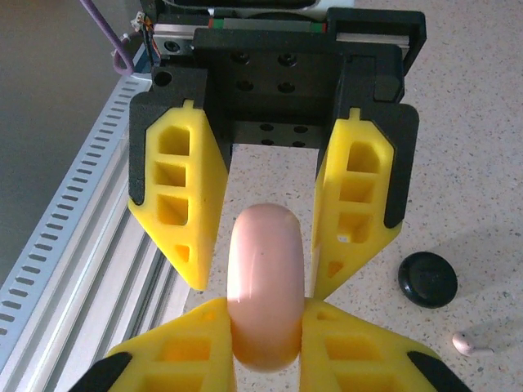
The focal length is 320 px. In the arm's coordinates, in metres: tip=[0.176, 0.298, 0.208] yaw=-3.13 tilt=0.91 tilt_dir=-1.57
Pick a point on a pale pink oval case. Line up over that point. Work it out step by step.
Pale pink oval case: at (262, 265)
Spot straight below the gripper: (267, 318)
Offset right in the image ≈ -0.002 m
Offset up in the image ≈ 0.011 m
Image right, in the arm's axes = (cos(yaw), sin(yaw)) = (cos(-3.13), sin(-3.13)) = (-1.000, -0.012)
Image up, in the arm's axes = (-sin(yaw), cos(yaw)) = (0.012, -1.000)
Move = offset right * image right + offset up * image up = -0.002 * (-1.000, -0.012) + 0.011 * (0.012, -1.000) = (0.002, -0.011) m
Target = tip + move = (0.176, 0.298) + (0.002, -0.011) = (0.178, 0.287) m
Distance to move = sqrt(0.002^2 + (-0.011)^2) = 0.011 m
Lined up before moving (within 0.02 m)? 0.011 < 0.02, so yes
